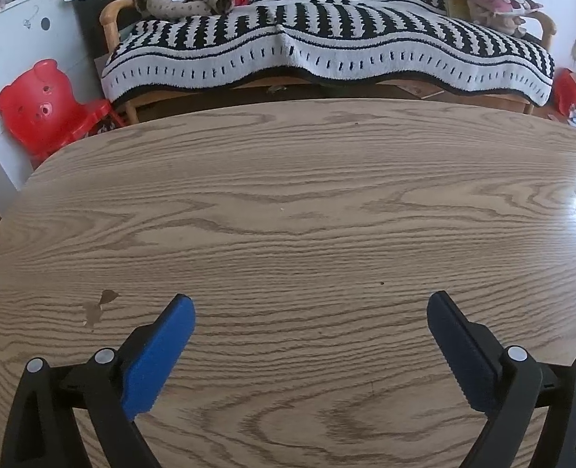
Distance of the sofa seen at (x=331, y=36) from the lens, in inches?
25.8in
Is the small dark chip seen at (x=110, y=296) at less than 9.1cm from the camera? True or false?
false
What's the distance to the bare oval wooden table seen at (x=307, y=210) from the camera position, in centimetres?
24.8cm
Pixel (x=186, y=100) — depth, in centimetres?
84.6cm
